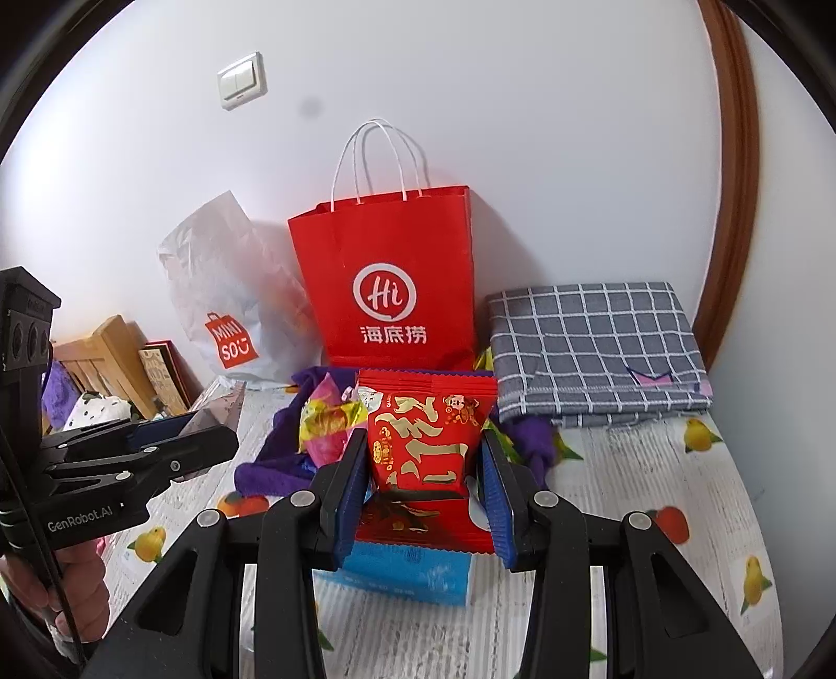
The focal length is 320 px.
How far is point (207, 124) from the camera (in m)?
0.36
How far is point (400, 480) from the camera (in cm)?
9.8
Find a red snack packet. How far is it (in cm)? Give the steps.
Pixel: (425, 418)
Endpoints: (368, 433), (479, 440)
Size in pixels = √((479 - 368)² + (440 - 433)²) = 111 px
Physical size ≈ 3.9 cm
Depth = focal length · physical size / size in pixels = 320 · 3.9 / 111 = 11.2 cm
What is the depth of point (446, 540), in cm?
9.8
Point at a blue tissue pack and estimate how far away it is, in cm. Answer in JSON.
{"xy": [433, 576], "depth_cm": 20.9}
